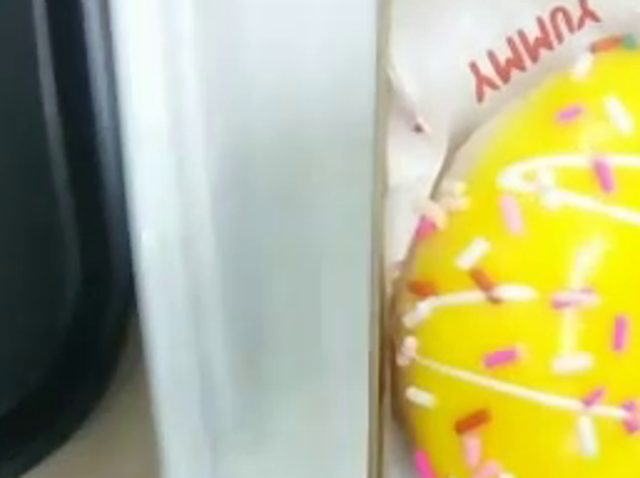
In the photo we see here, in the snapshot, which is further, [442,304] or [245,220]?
[245,220]

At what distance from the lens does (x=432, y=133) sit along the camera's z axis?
0.131 metres

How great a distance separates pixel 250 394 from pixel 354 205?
5.5 cm

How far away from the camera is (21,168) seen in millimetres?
218

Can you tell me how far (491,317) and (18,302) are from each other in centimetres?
14.6

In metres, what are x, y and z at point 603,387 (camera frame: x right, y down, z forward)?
(0.037, 0.019, 0.112)

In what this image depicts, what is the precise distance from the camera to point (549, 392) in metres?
0.112

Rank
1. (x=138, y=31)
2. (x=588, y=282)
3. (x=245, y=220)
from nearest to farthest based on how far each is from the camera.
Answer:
(x=588, y=282), (x=138, y=31), (x=245, y=220)

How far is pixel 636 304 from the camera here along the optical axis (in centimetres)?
11.2

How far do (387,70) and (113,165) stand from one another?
10.9 centimetres

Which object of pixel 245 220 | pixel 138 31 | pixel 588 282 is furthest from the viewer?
pixel 245 220

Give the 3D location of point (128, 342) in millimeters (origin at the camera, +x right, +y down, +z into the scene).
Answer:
(-50, 26, 229)

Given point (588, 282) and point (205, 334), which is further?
point (205, 334)

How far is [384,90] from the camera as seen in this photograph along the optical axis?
124 mm

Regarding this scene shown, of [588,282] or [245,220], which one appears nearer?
[588,282]

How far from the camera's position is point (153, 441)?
0.235 m

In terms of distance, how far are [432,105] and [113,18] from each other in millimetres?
99

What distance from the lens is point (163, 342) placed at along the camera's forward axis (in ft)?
0.683

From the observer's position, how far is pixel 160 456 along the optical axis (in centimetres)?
23.5

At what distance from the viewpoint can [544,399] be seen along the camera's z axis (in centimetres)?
11.2

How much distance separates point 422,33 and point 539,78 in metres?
0.019

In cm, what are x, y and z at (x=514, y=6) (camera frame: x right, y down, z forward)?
(2.9, -3.6, 13.2)
